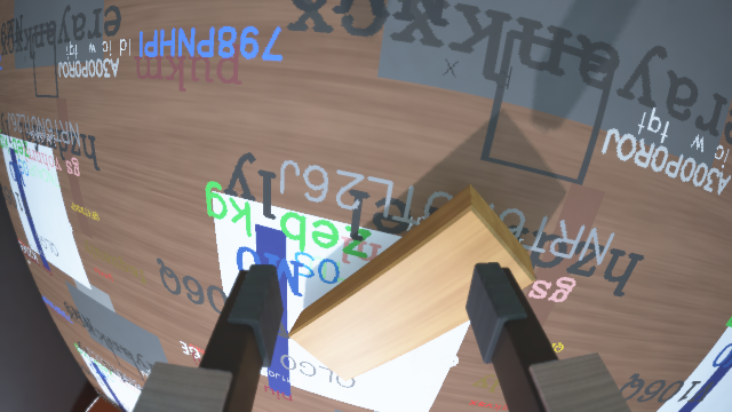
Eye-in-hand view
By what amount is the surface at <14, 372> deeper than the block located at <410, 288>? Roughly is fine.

That's about 155 millimeters.

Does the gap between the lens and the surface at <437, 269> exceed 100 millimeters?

Yes

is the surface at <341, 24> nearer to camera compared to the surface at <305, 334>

Yes

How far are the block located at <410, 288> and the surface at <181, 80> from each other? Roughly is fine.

About 153 millimeters apart.

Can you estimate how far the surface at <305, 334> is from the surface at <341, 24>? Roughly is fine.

Around 151 millimeters.

